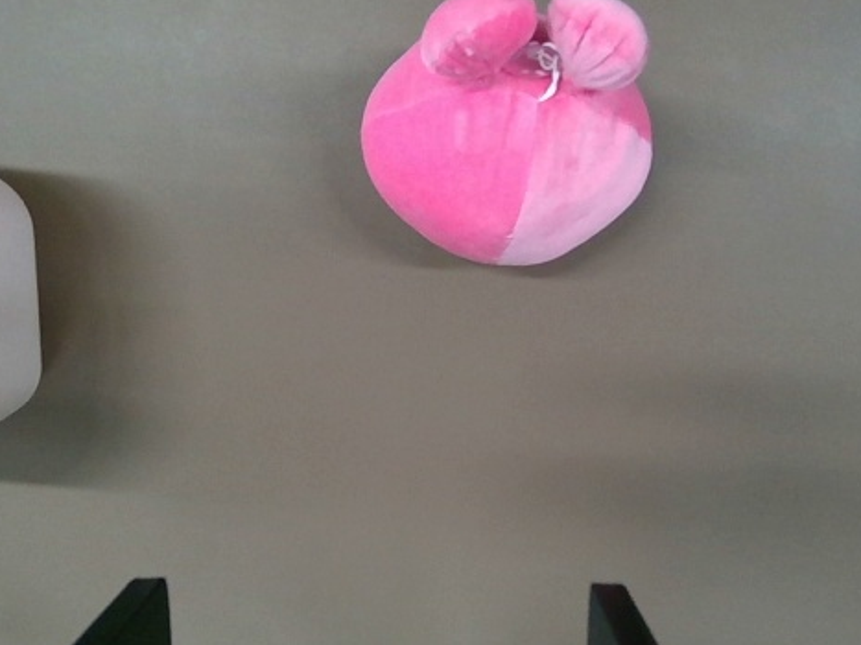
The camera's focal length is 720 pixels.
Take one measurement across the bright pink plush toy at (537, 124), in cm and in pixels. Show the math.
Real size: about 17.3 cm
Edge pixels: (364, 124), (649, 124)
Apparent size = 649 - 364 = 285 px
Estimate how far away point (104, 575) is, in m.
0.631
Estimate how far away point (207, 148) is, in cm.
54.1
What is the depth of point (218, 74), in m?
0.528
